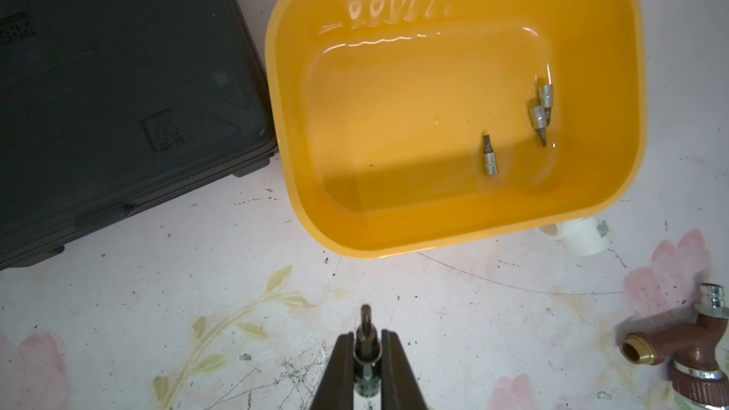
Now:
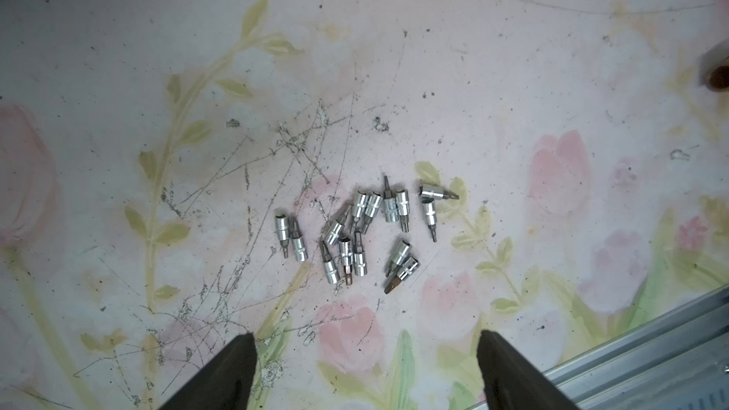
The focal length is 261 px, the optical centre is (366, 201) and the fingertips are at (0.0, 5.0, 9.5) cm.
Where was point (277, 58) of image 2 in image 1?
[292, 309]
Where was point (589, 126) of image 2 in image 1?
[536, 371]
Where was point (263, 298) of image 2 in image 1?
out of view
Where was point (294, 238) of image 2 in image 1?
out of view
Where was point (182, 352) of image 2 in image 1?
out of view
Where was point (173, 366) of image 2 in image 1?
out of view
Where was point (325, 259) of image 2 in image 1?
out of view
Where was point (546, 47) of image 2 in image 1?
[504, 313]
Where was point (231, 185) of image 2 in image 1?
[233, 407]
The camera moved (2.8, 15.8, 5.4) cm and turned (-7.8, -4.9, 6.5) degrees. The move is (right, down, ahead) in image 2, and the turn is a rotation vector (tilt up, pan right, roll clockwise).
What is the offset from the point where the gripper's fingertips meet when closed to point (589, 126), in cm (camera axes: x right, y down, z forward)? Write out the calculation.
In image 1: (536, 371)
Lens distortion: small, but non-square pixels can throw off triangulation
Depth by eye ≈ 20.8 cm
Right of the camera ≈ 17.8 cm
Down from the camera ≈ -5.6 cm
Offset = (right, down, depth) − fingertips = (17.8, -5.6, 20.8) − (0.0, 5.0, 9.5) = (17.8, -10.6, 11.3) cm
Would the fingertips close on that exact spot? no
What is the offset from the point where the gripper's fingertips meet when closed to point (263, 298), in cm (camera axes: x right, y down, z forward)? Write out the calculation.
In image 1: out of view, so can't triangulate
Depth by eye ≈ 22.3 cm
Right of the camera ≈ -8.8 cm
Down from the camera ≈ 7.7 cm
Offset = (right, down, depth) − fingertips = (-8.8, 7.7, 22.3) − (0.0, 5.0, 9.5) = (-8.8, 2.7, 12.8) cm
Would the fingertips close on that exact spot? no
